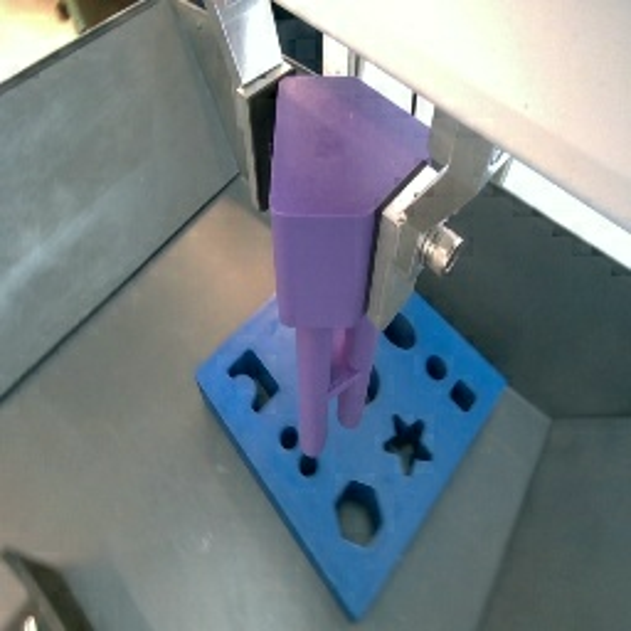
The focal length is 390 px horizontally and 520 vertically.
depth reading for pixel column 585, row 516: 34 centimetres
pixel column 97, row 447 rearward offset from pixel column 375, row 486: 6 centimetres
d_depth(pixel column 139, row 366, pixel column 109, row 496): 6 centimetres
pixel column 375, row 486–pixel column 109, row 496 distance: 27 centimetres
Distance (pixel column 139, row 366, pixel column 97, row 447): 8 centimetres
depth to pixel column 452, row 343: 41 centimetres
